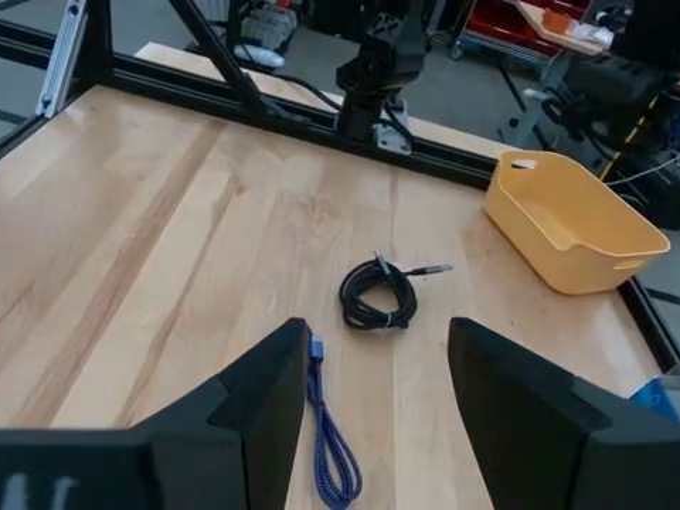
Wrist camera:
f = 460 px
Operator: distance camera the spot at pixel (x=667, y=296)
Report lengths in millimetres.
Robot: 2098
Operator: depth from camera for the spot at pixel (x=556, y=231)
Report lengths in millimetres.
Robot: 621
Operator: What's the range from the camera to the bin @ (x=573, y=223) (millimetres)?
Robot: 621
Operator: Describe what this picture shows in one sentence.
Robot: Two dark gripper fingers reach over a light wooden tabletop holding a coiled black cable, a bundled blue cable and a yellow-orange plastic bin, with a black metal frame and workshop clutter behind.
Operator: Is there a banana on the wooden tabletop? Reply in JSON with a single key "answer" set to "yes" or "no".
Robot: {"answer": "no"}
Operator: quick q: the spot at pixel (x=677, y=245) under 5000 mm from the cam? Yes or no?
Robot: yes
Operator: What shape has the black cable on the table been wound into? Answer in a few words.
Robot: A round coil
